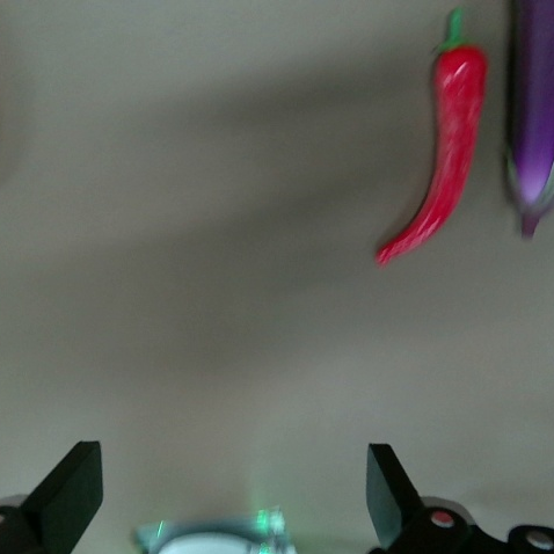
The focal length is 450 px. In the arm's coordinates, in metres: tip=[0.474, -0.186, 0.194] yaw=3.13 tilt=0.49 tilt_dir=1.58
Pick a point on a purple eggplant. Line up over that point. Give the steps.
Purple eggplant: pixel (553, 28)
Spot straight below the gripper: (245, 213)
Offset right in the image ≈ 0.179 m
Offset up in the image ≈ 0.121 m
Image right, in the arm's axes = (cos(yaw), sin(yaw)) = (cos(3.13), sin(3.13)) = (-1.000, 0.012)
Image up, in the arm's axes = (-sin(yaw), cos(yaw)) = (-0.012, -1.000)
Move = offset right × image right + offset up × image up = 0.179 × (-1.000, 0.012) + 0.121 × (-0.012, -1.000) = (-0.180, -0.119) m
Target = tip + move = (0.474, -0.186) + (-0.180, -0.119) = (0.294, -0.305) m
Length of the move = √((-0.180)² + (-0.119)²) = 0.216 m
Lined up to begin with (within 0.02 m)? 0.216 ≥ 0.02, so no
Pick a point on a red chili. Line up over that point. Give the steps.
Red chili: pixel (460, 74)
Spot straight below the gripper: (245, 213)
Offset right in the image ≈ 0.135 m
Offset up in the image ≈ 0.097 m
Image right, in the arm's axes = (cos(yaw), sin(yaw)) = (cos(3.13), sin(3.13)) = (-1.000, 0.012)
Image up, in the arm's axes = (-sin(yaw), cos(yaw)) = (-0.012, -1.000)
Move = offset right × image right + offset up × image up = 0.135 × (-1.000, 0.012) + 0.097 × (-0.012, -1.000) = (-0.136, -0.095) m
Target = tip + move = (0.474, -0.186) + (-0.136, -0.095) = (0.338, -0.281) m
Length of the move = √((-0.136)² + (-0.095)²) = 0.166 m
Lined up to begin with (within 0.02 m)? 0.166 ≥ 0.02, so no
